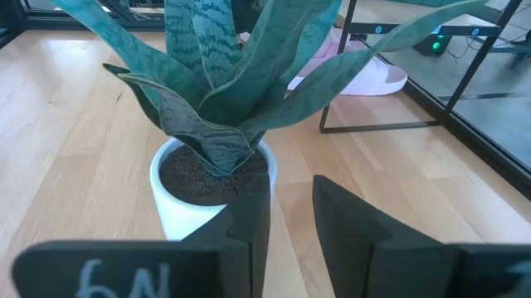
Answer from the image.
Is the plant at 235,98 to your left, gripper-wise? Yes
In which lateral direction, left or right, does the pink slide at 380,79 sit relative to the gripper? Right
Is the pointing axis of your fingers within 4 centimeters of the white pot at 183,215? No
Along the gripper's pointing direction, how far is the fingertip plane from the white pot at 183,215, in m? 0.060 meters
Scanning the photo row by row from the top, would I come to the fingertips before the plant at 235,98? No
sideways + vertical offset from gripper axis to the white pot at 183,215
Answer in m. Left 0.066 meters and down 0.052 meters
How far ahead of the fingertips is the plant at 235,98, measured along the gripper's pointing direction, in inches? 1.8 inches
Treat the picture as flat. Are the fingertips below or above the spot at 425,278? Above
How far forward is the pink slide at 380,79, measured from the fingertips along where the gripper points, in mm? 369 millimeters
